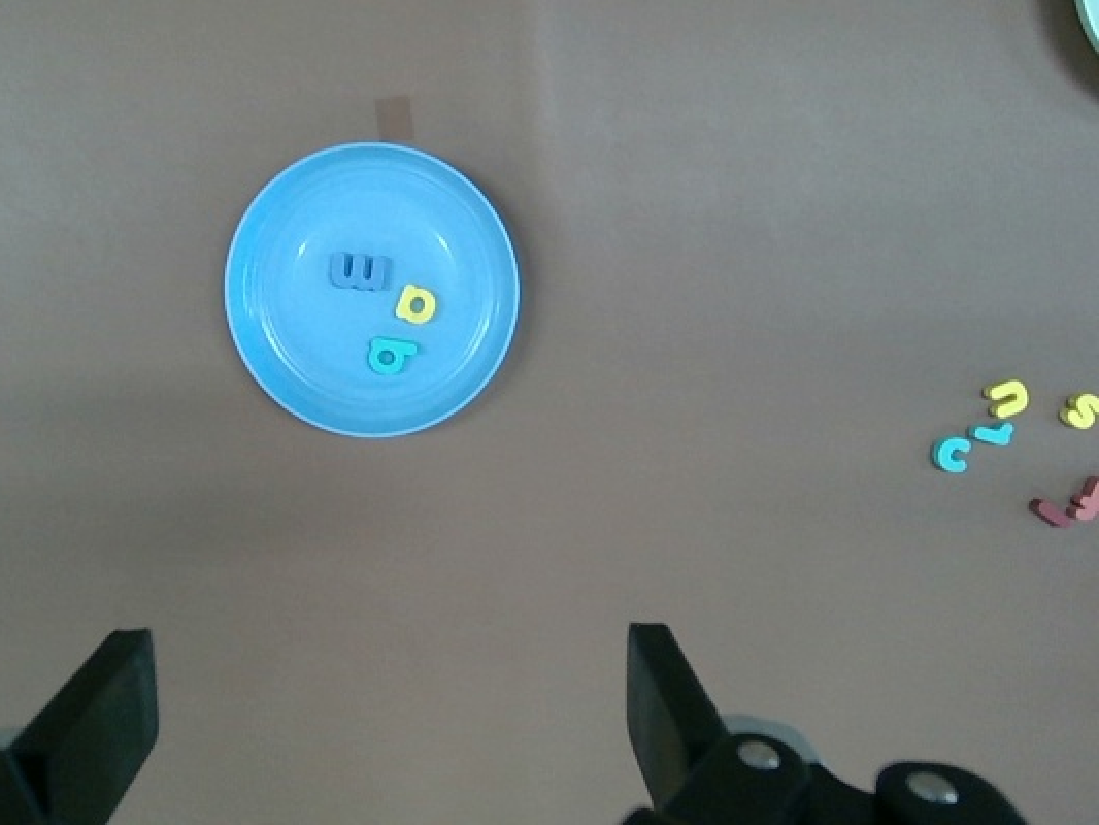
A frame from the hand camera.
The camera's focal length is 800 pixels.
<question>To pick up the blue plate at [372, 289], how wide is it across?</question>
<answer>19.7 centimeters.</answer>
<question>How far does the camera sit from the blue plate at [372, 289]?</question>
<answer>55.2 centimeters.</answer>
